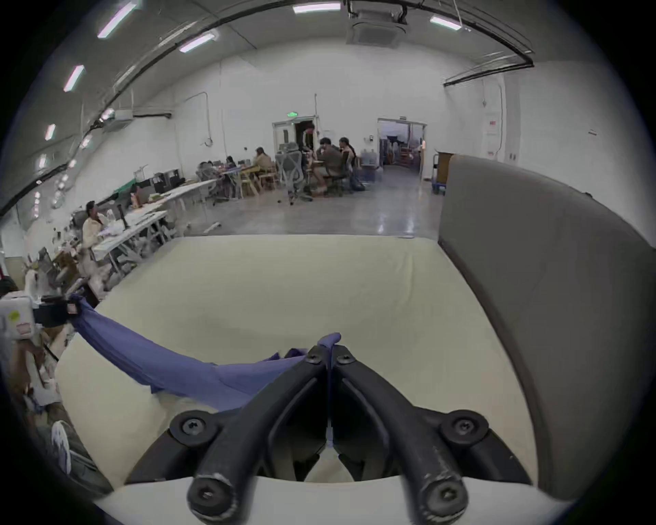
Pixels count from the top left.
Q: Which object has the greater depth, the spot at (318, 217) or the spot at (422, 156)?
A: the spot at (422, 156)
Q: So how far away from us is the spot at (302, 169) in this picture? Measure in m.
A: 3.26m
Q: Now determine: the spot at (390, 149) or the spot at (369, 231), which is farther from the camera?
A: the spot at (390, 149)
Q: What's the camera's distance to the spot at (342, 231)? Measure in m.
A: 2.49m
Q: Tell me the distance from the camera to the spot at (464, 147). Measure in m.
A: 5.10m
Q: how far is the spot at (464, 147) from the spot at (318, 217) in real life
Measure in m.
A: 6.57m
